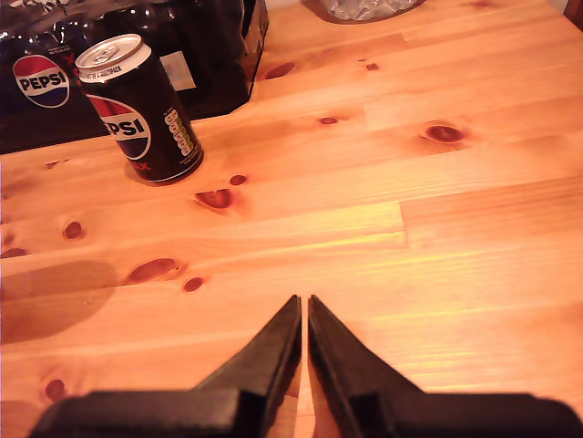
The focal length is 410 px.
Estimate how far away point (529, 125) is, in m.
0.33
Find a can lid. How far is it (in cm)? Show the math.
Position in the image: (112, 50)
Edge pixels: (76, 66), (141, 38)
Size in pixels = sqrt((141 - 76)^2 + (66 - 38)^2) = 71 px
Physical size ≈ 5.4 cm
Depth = focal length * physical size / size in pixels = 410 * 5.4 / 71 = 31.2 cm
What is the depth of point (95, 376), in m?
0.26
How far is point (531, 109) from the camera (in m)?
0.34
